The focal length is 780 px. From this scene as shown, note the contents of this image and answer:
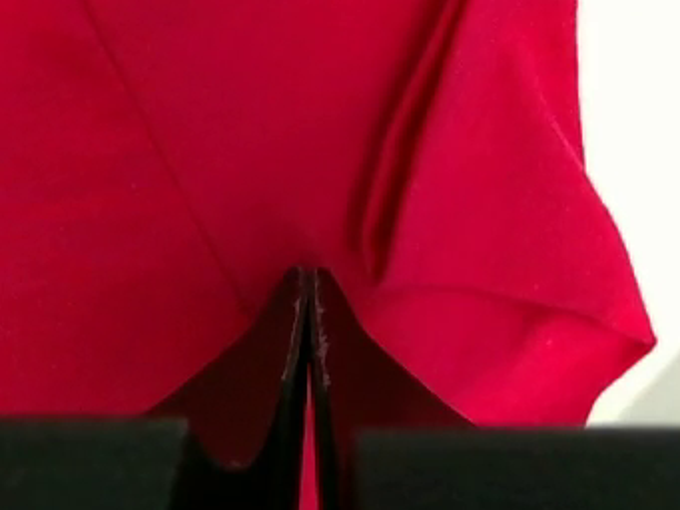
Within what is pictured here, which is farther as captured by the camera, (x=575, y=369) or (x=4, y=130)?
(x=575, y=369)

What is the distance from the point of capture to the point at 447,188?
6.22 inches

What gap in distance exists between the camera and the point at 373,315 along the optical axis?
161 millimetres

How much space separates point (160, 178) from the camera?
12.9 cm

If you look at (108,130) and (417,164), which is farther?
(417,164)

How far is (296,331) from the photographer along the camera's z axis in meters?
0.110

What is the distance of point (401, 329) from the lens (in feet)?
0.545

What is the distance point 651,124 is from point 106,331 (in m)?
0.136

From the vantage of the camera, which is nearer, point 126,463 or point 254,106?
point 126,463

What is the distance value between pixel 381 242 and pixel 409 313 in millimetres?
20

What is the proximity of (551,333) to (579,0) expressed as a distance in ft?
0.248

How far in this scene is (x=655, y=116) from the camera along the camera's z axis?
18.9 centimetres

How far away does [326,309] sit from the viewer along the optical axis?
0.391ft

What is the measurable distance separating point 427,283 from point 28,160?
8.3 centimetres

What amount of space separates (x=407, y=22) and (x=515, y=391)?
9.1 centimetres

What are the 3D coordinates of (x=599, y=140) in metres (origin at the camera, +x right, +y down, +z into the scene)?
(0.060, -0.027, 0.182)

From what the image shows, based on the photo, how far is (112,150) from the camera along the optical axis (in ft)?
0.407

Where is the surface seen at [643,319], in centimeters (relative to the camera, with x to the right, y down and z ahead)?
(7.7, 1.6, 20.2)

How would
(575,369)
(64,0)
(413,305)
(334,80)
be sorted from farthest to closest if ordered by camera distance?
(575,369)
(413,305)
(334,80)
(64,0)

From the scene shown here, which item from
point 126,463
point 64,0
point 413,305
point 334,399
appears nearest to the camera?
point 126,463

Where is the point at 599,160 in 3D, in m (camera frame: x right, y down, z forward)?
(0.061, -0.022, 0.184)

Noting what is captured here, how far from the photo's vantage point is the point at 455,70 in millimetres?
149

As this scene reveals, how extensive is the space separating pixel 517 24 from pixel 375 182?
0.142 ft
